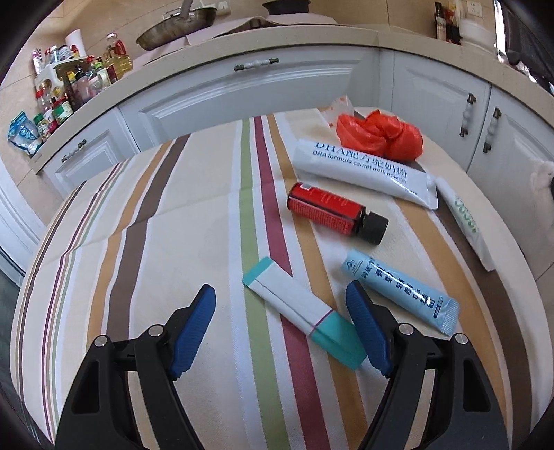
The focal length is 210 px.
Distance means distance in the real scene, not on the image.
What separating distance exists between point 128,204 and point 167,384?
0.249 m

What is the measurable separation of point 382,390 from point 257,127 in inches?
13.06

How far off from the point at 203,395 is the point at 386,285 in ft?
0.398

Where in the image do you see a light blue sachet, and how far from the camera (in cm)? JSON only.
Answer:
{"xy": [398, 294], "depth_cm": 10.2}

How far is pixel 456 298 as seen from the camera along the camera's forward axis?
9.8 cm

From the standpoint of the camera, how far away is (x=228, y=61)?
1.302 feet

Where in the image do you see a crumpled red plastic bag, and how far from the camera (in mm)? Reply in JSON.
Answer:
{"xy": [377, 135], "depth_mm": 173}

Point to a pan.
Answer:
(176, 25)

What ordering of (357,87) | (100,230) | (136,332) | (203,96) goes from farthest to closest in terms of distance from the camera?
1. (357,87)
2. (203,96)
3. (100,230)
4. (136,332)

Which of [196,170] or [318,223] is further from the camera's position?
[196,170]

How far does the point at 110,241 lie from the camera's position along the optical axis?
7.07 inches

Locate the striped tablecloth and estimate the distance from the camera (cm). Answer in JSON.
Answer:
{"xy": [155, 242], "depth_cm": 16.6}

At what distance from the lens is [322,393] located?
0.084 metres

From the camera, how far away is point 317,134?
0.812ft

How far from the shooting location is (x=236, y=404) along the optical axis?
0.084 m

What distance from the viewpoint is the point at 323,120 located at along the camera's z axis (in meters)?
0.279

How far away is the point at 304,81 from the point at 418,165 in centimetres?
48.5

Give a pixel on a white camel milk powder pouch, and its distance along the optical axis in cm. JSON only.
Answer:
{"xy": [364, 172], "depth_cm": 15.8}

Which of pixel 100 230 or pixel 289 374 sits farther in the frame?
pixel 100 230

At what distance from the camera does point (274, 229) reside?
0.156m

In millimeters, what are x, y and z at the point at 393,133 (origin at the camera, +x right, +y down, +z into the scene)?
(109, -96, 168)

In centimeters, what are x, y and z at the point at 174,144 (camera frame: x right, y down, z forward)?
(-18.4, -15.4, 31.4)
